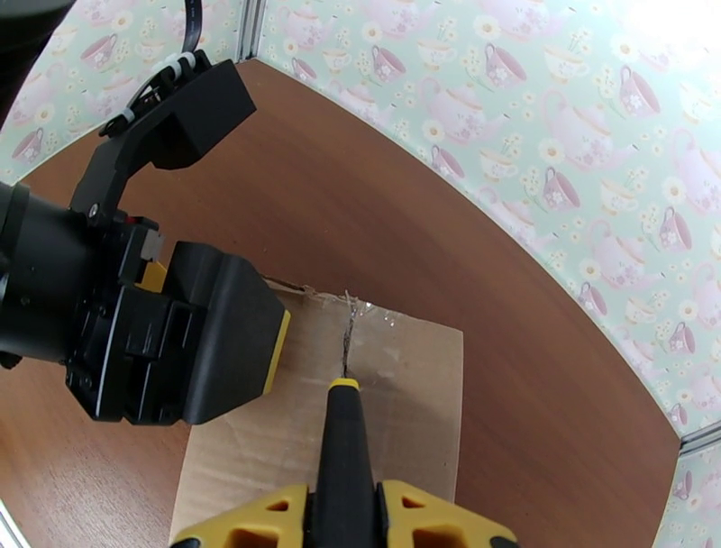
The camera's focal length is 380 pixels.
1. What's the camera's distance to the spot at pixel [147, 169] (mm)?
The spot at pixel [147, 169] sits about 413 mm away.
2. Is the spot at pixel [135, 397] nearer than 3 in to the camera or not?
no
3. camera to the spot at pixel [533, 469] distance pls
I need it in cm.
Roughly 35.7 cm.
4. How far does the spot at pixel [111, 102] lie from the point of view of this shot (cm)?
I'd estimate 47.5 cm.
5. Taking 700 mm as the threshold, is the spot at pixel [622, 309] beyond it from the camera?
no
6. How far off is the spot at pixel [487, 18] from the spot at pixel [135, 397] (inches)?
Estimated: 21.1 in.
